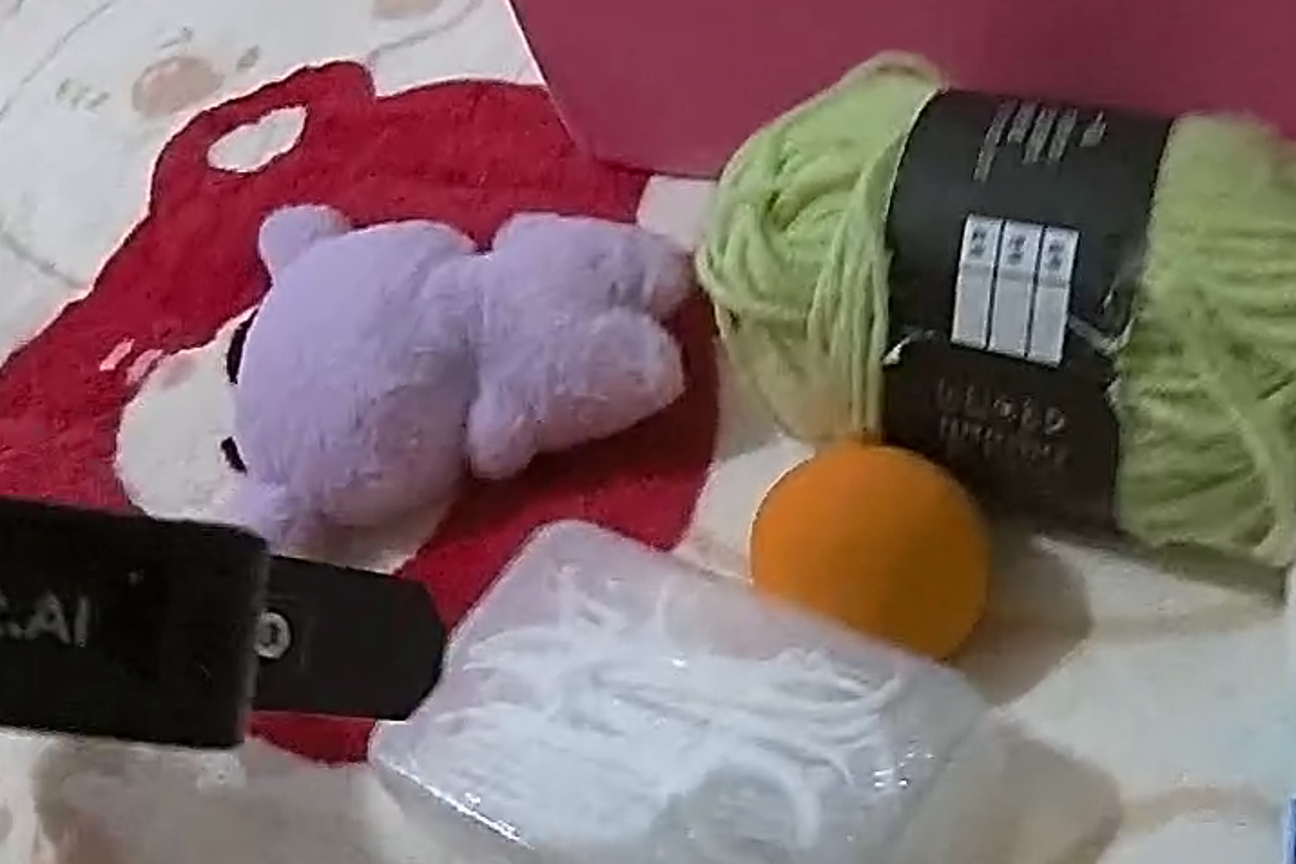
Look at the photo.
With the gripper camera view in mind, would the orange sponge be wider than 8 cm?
no

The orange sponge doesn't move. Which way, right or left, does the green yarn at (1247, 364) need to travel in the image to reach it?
left

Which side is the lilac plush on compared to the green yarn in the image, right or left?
left

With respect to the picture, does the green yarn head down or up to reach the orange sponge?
down

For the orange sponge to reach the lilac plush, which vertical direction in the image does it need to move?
up

